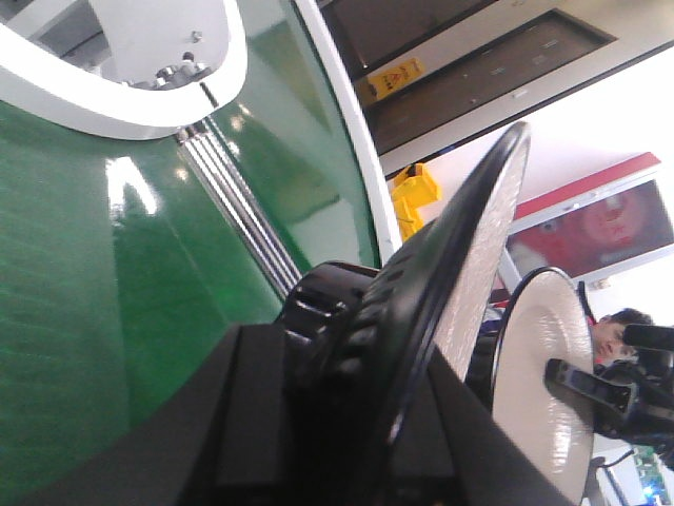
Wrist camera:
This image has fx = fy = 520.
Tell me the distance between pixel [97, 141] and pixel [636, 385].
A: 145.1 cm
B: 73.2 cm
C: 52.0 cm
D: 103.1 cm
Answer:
C
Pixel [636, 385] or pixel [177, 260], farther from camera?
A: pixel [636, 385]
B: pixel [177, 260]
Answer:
B
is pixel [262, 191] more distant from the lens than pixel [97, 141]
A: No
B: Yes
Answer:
B
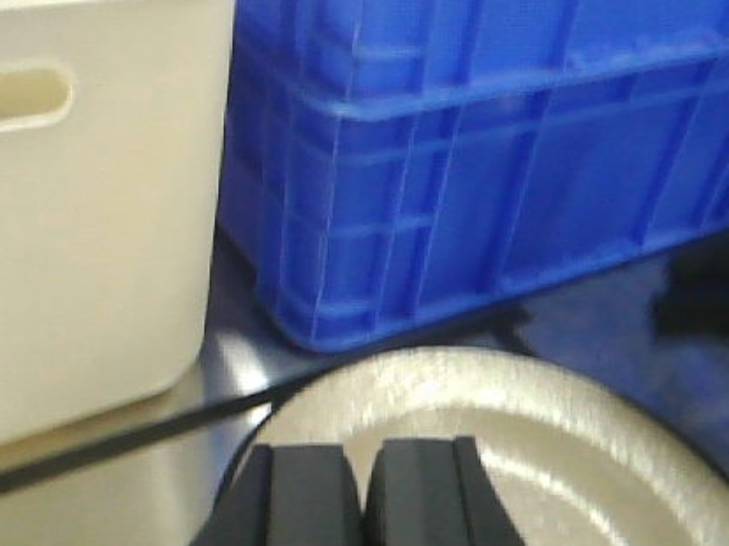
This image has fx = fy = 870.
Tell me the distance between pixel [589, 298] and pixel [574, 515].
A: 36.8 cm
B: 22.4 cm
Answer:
B
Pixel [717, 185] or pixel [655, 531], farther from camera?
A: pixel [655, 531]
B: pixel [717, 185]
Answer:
B
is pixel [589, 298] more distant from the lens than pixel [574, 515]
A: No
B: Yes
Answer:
B
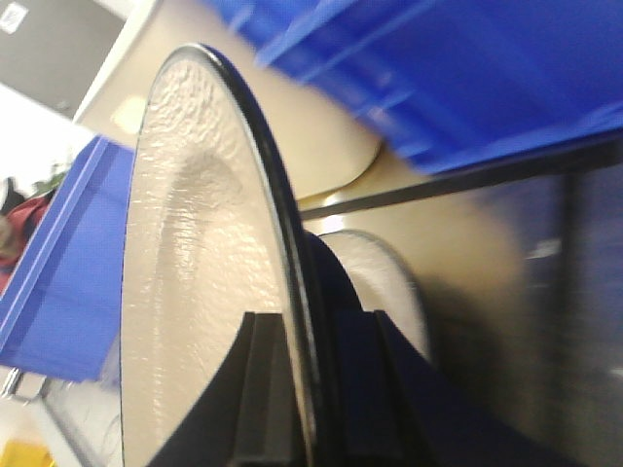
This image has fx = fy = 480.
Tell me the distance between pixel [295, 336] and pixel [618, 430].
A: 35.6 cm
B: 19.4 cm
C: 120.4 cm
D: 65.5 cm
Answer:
B
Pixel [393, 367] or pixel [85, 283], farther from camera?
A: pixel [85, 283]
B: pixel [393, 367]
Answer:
A
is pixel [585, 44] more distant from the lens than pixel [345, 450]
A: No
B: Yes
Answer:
B
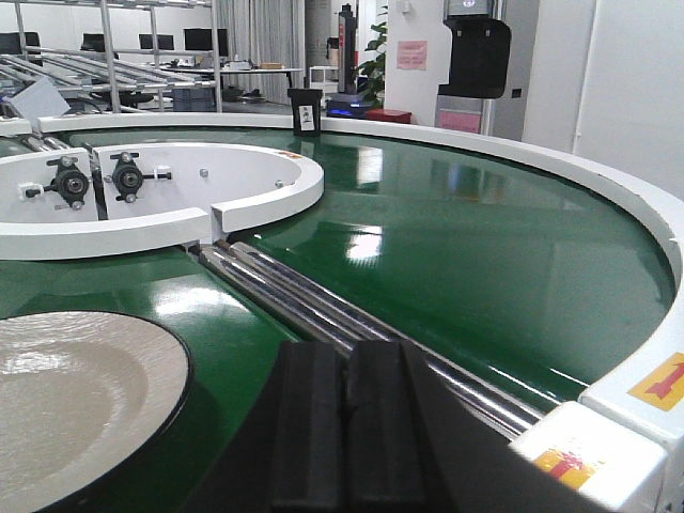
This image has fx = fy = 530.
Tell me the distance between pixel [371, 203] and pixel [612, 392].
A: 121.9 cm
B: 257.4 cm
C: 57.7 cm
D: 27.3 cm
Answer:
C
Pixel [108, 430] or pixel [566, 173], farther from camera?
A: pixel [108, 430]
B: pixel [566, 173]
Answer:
B
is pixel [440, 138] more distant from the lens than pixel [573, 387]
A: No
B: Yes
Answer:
B
